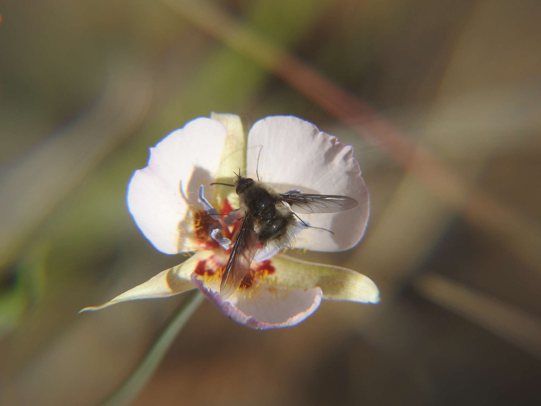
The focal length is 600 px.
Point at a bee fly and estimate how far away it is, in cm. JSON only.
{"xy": [270, 223], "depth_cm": 5.7}
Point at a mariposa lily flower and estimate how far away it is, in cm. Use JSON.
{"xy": [215, 218], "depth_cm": 6.2}
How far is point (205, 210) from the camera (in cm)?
5.8
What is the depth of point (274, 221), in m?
0.057
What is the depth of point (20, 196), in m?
0.078
